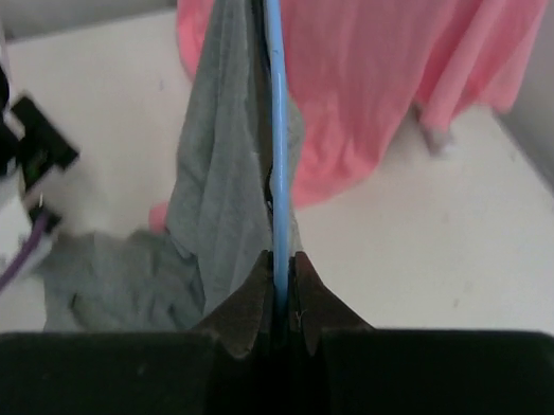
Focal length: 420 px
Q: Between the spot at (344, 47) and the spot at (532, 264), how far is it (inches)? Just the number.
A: 13
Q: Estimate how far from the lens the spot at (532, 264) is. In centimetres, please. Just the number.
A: 49
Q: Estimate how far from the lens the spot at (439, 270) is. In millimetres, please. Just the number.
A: 482
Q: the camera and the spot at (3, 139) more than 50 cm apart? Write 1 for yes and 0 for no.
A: 0
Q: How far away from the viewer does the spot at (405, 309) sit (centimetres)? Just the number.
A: 46
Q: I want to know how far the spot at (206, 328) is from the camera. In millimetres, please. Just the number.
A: 82
